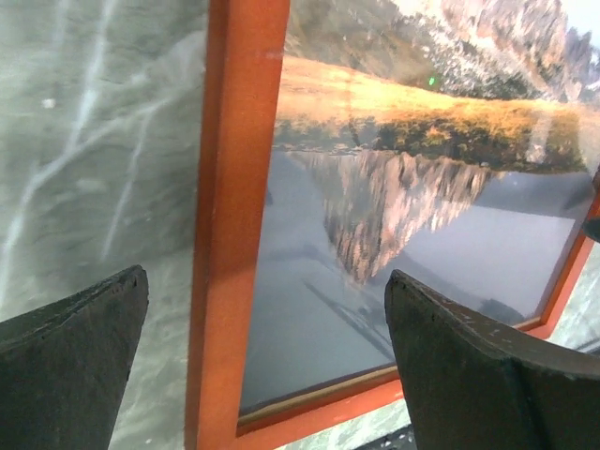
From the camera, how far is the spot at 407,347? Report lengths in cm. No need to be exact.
12
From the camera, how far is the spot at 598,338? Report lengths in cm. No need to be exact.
53
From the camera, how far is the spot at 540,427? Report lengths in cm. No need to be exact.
6
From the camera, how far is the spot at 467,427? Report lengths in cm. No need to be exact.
8
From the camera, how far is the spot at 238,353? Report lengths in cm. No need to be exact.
18
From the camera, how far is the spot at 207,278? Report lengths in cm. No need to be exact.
16
